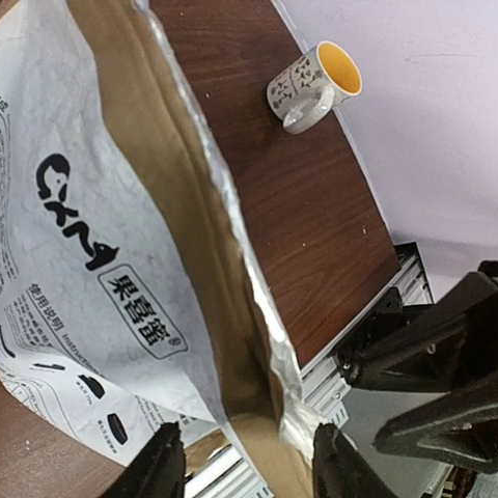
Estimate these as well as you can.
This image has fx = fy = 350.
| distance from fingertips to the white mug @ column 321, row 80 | 43 cm. |
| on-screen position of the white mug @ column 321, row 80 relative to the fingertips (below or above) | Above. |
